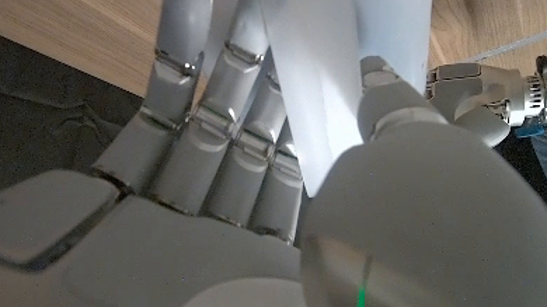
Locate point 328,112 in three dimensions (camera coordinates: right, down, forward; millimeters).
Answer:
(20, -14, 112)

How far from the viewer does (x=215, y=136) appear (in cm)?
10.7

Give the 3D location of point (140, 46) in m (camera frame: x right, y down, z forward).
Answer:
(-0.218, -0.162, 0.495)

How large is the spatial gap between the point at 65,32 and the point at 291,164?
497 millimetres

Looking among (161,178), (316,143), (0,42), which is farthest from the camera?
(0,42)

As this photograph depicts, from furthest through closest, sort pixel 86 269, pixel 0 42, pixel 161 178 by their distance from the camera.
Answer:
1. pixel 0 42
2. pixel 161 178
3. pixel 86 269

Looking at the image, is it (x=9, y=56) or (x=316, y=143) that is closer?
(x=316, y=143)

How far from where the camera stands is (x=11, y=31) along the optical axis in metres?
0.449

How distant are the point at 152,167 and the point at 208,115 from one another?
0.082ft

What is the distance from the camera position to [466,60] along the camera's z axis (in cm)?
55.8

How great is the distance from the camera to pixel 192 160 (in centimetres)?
10.2

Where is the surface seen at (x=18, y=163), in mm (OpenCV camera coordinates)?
(-385, 14, 452)

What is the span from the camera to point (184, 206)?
0.317ft

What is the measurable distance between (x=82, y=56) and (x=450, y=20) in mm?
586

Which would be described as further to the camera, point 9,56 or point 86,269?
point 9,56

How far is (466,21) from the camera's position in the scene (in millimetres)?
471

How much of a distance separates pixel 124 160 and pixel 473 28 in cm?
55.5

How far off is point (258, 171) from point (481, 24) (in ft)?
1.683

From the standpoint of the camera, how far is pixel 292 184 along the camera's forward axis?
0.126 metres

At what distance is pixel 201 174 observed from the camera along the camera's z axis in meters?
0.103

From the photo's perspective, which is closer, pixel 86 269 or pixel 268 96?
pixel 86 269

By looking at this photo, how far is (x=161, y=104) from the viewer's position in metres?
0.101

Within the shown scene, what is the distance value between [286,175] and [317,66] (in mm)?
42
